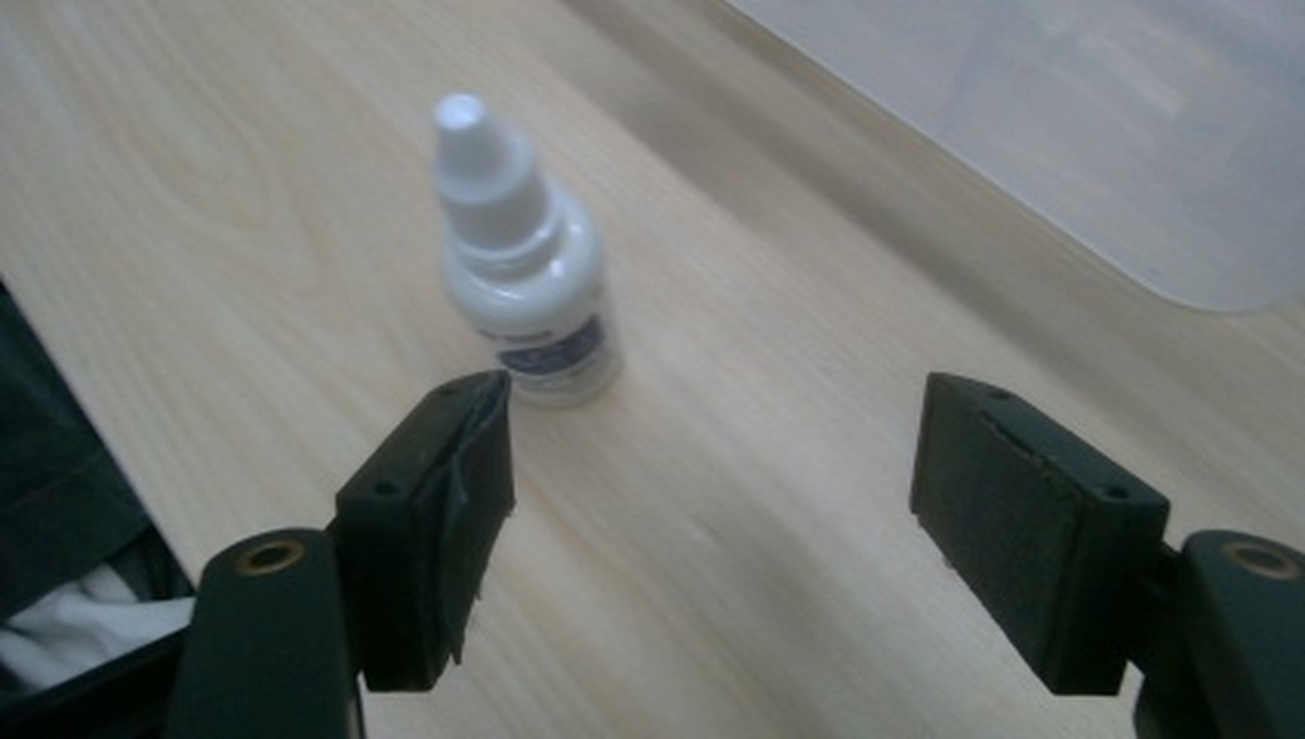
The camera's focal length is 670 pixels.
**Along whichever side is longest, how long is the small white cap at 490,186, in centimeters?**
Approximately 2.4 centimeters.

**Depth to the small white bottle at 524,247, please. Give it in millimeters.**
The small white bottle at 524,247 sits about 112 millimeters away.

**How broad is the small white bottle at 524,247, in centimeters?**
roughly 2.7 centimeters

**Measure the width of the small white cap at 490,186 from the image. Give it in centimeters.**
Maybe 1.6 centimeters.

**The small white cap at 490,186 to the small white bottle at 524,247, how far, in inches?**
Somewhere around 0.5 inches.

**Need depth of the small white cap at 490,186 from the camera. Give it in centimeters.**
Close to 10.2 centimeters.

